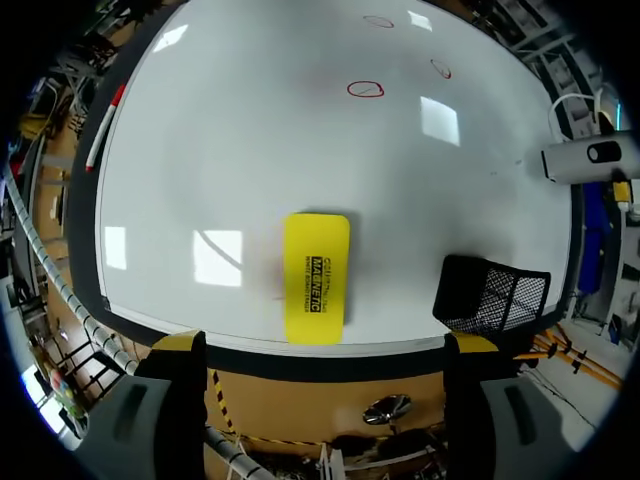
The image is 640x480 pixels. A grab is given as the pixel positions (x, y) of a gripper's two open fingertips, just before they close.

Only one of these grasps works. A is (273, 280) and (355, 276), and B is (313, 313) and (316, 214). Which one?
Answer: A

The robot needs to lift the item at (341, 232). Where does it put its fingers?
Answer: [[273, 277], [354, 279]]

